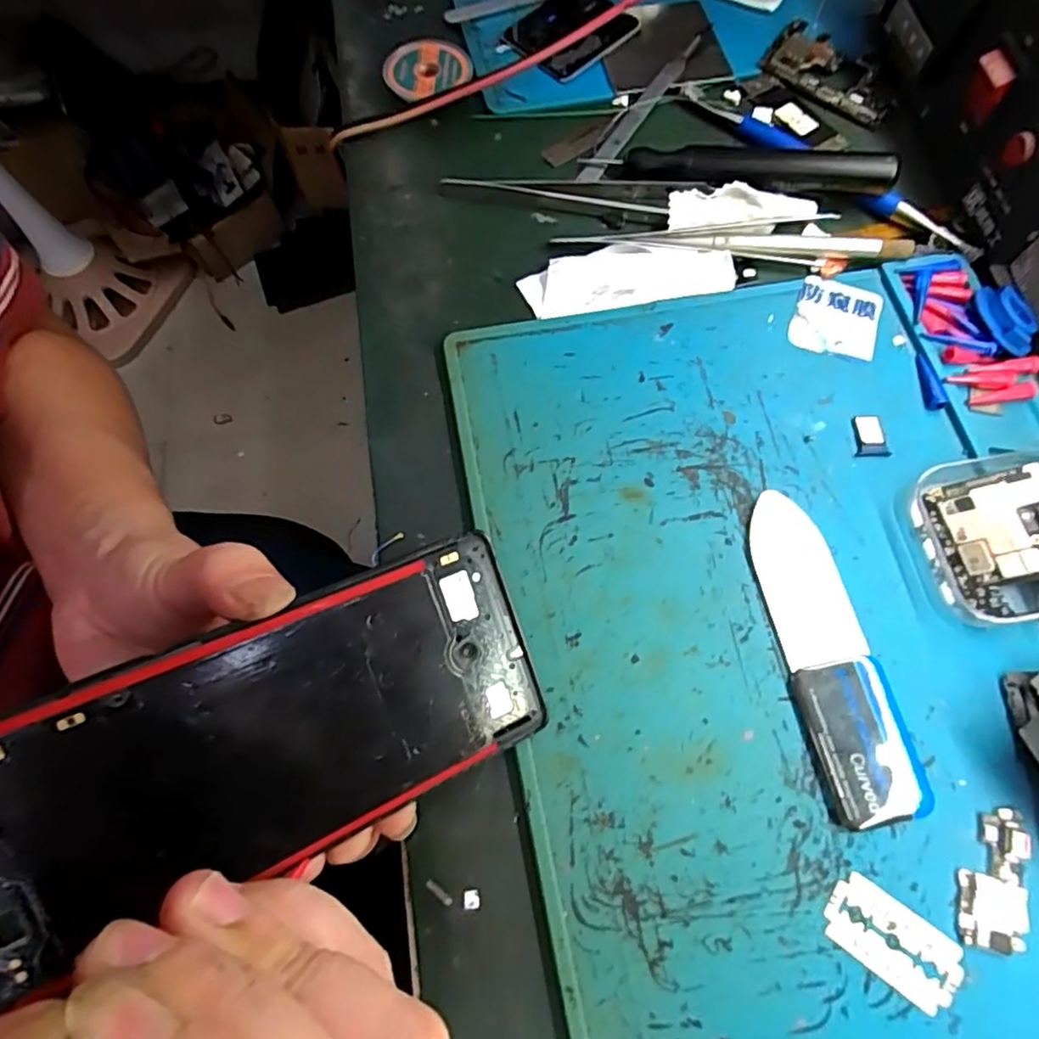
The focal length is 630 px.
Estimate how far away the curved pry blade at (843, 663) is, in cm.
23.2
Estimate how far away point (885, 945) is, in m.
0.197
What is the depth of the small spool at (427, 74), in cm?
33.4
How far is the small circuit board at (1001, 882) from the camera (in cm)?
20.5
